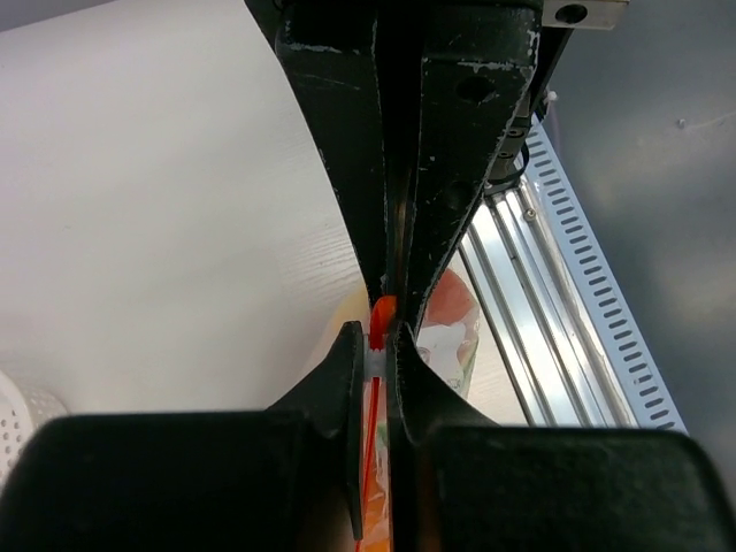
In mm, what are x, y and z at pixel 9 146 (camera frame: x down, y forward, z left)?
(-134, 457, 375)

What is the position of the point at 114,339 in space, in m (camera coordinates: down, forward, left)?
(0.059, 0.417, 0.243)

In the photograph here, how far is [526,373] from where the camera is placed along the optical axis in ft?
1.375

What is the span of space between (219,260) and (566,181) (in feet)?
1.179

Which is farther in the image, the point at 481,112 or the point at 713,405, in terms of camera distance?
the point at 713,405

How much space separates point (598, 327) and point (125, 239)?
46.7 cm

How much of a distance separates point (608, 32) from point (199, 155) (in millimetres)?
469

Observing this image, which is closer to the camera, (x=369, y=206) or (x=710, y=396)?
(x=369, y=206)

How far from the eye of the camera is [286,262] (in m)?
0.436

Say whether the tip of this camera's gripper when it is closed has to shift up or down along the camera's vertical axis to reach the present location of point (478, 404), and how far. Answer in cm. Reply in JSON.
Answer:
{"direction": "down", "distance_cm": 9.8}

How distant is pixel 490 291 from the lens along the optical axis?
436mm

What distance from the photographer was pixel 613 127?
1.558ft

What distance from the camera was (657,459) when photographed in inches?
1.25

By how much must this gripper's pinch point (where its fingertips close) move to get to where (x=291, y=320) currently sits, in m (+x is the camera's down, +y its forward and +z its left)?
(0.022, 0.275, 0.079)

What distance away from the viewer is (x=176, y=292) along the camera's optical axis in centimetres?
42.8

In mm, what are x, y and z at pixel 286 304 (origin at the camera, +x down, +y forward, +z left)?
(26, 427, 83)

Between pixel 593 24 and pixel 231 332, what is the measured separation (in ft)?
1.268

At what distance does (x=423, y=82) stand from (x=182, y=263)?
1.294ft

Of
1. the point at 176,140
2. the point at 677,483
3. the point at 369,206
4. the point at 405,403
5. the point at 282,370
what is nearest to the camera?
the point at 677,483

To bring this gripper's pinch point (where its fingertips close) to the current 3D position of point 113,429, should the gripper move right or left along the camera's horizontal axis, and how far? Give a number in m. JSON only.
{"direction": "left", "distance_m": 0.021}

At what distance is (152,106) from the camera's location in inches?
18.50

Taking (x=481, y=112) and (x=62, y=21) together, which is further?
(x=62, y=21)

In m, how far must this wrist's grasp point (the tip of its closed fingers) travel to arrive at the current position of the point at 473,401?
0.294

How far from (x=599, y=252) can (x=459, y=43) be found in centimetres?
41.5

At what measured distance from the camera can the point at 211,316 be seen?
42.3cm

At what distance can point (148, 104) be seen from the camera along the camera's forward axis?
0.470m

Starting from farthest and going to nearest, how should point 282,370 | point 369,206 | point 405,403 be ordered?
point 282,370 > point 369,206 > point 405,403
